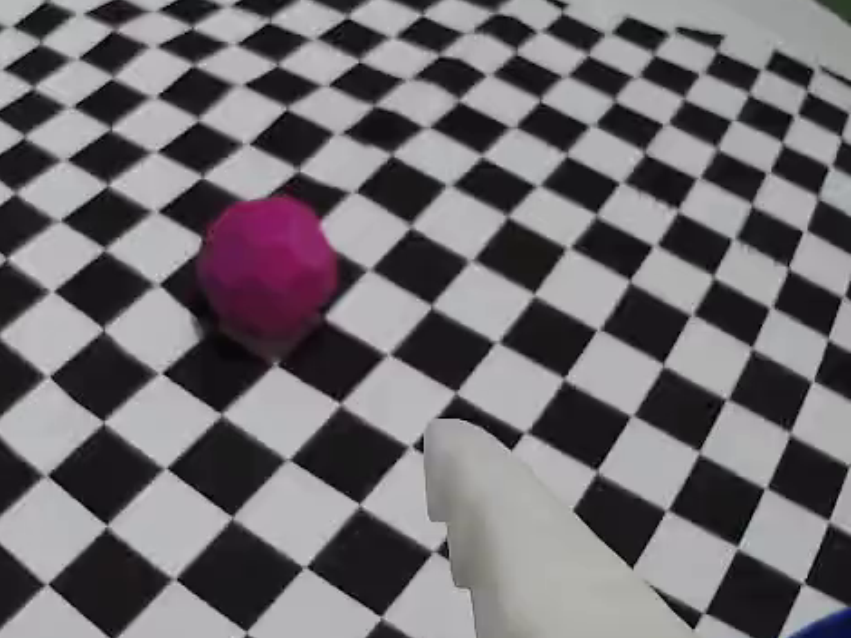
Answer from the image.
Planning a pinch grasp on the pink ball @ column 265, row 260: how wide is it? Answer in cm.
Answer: 3.2 cm
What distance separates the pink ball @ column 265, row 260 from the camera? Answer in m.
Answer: 0.229 m
